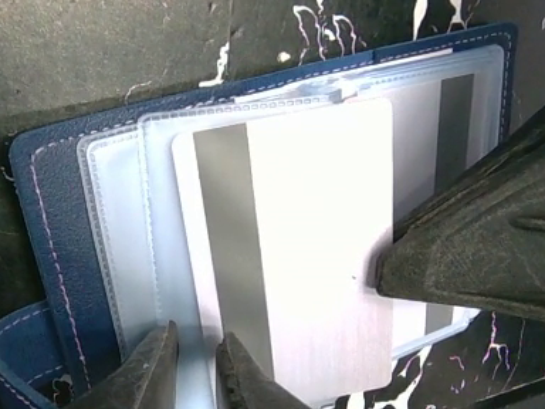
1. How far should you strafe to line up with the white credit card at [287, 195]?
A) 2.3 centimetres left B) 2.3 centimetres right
B
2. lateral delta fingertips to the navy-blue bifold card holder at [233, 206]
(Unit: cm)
1.0 centimetres right.
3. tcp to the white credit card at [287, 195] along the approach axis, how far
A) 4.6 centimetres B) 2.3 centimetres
B
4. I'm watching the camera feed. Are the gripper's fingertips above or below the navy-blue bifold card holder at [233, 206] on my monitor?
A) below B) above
A
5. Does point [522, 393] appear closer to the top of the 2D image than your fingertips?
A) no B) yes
A
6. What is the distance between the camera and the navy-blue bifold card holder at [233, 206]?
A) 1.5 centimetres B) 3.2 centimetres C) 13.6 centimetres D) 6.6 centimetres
C
